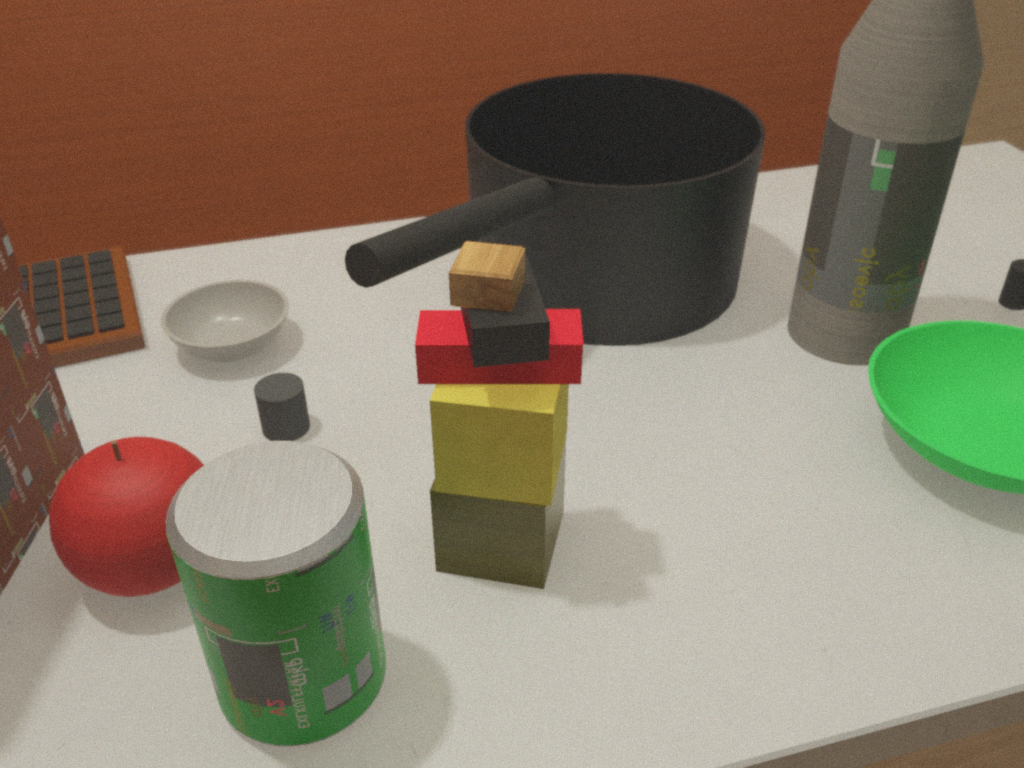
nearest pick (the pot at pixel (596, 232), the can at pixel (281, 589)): the can
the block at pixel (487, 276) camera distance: 0.388 metres
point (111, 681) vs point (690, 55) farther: point (690, 55)
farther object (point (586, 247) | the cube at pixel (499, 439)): point (586, 247)
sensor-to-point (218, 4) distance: 0.845 metres
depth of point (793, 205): 0.806 metres
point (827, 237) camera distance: 0.587 metres
